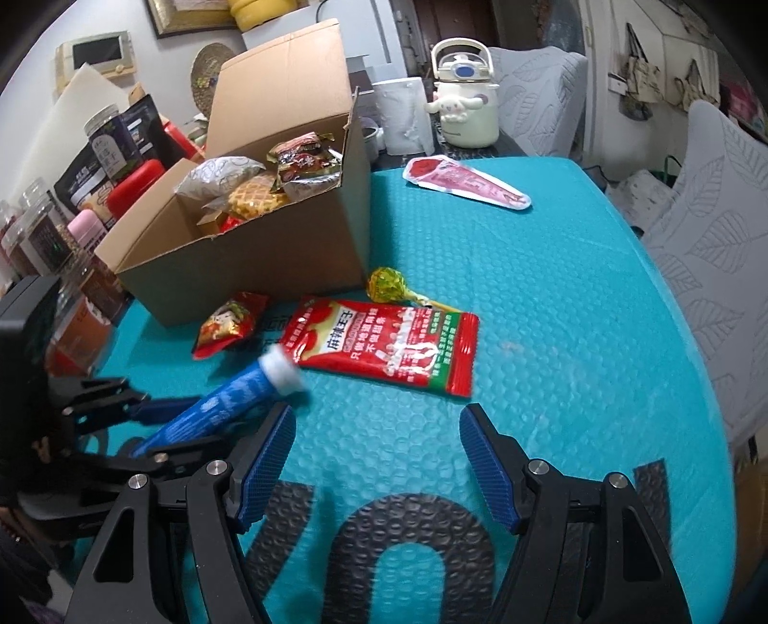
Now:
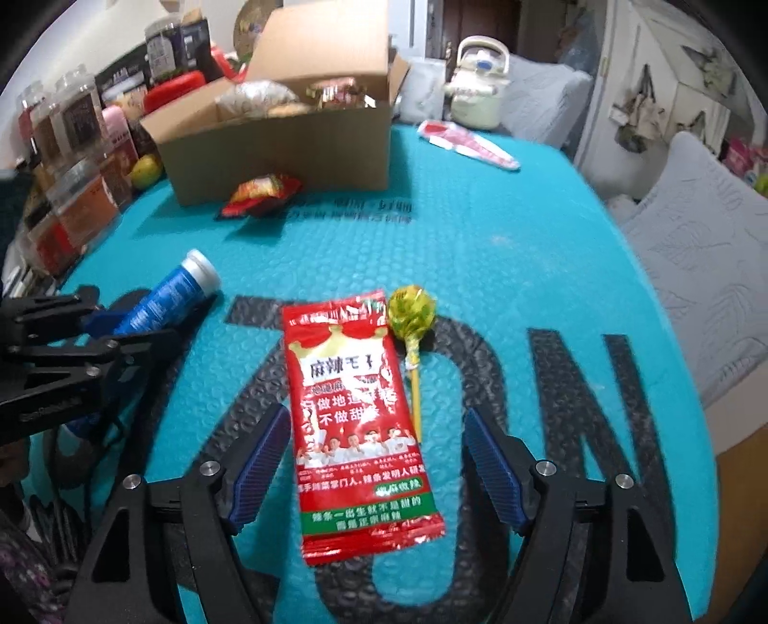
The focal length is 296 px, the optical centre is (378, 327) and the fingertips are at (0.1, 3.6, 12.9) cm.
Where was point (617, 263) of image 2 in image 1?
[655, 337]
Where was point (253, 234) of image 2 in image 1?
[231, 374]
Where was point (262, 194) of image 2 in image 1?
[225, 334]
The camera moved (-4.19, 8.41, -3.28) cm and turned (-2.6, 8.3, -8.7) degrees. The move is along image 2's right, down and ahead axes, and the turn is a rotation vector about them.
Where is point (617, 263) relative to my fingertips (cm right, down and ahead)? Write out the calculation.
Match in image 1: (655, 337)
Lens distortion: too large to triangulate
Depth by eye ≈ 19.7 cm
Right of the camera ≈ 21.5 cm
Down from the camera ≈ -5.8 cm
Offset = (right, down, depth) − fingertips = (21.5, -5.8, 19.7) − (0.1, 3.6, 12.9) = (21.4, -9.4, 6.8) cm
Is that point where the fingertips would close? no
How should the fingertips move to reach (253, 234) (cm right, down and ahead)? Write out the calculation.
Match in image 1: (231, 374)
Lens distortion: too large to triangulate
Depth by eye ≈ 21.8 cm
Right of the camera ≈ -10.2 cm
Down from the camera ≈ -7.7 cm
Offset = (right, down, depth) − fingertips = (-10.2, -7.7, 21.8) − (0.1, 3.6, 12.9) = (-10.3, -11.3, 8.9) cm
Is that point where the fingertips would close? no
